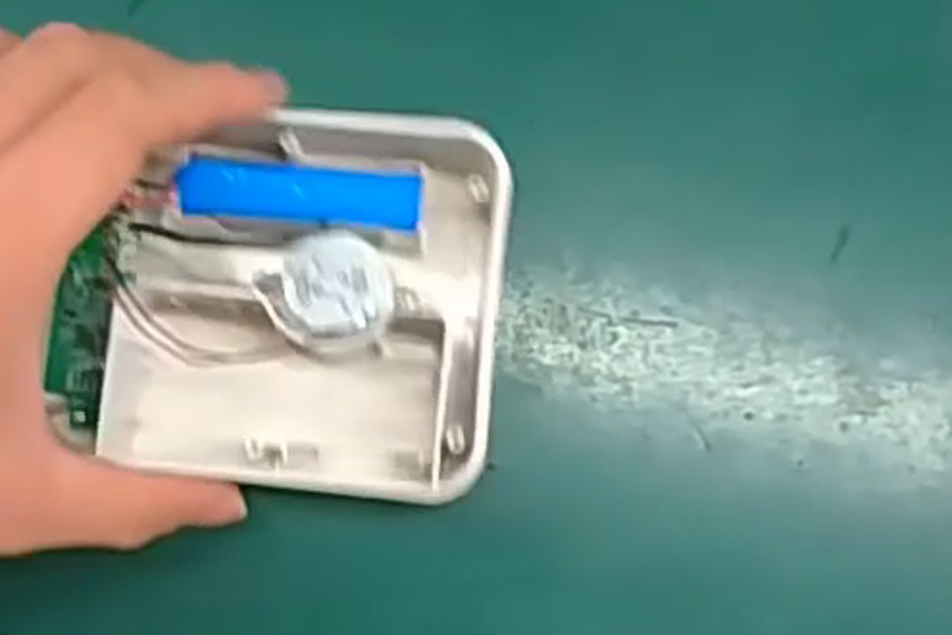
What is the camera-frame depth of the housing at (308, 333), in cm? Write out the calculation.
Edge pixels: (52, 316), (500, 313)
Actual span parallel to the image plane ≈ 12.4 cm
Span in the image = √((500 − 52)² + (316 − 313)²) = 448 px
Focal length ≈ 1240 px
Distance from the camera = focal length × actual span / span in the image = 1240 × 12.4 / 448 = 34.3 cm
